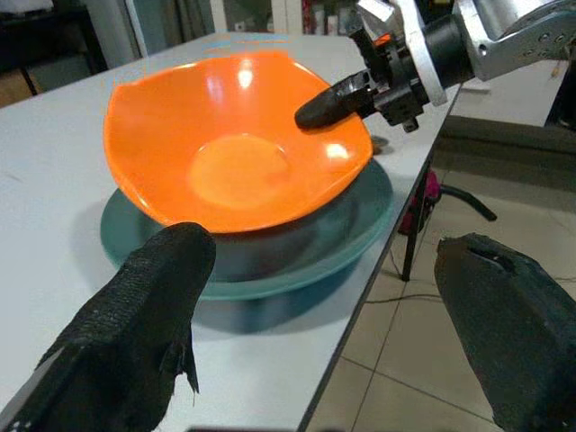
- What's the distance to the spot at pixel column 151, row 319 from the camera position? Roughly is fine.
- About 6 centimeters.
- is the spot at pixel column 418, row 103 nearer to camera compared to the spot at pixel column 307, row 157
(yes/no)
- Yes
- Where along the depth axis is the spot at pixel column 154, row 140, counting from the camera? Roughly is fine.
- Roughly 28 centimeters.
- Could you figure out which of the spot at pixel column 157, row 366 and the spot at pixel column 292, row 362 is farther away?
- the spot at pixel column 292, row 362
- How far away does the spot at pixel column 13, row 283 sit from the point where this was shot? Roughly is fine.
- Close to 28 centimeters.
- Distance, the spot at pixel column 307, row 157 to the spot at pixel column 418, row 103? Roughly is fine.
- My estimate is 9 centimeters.
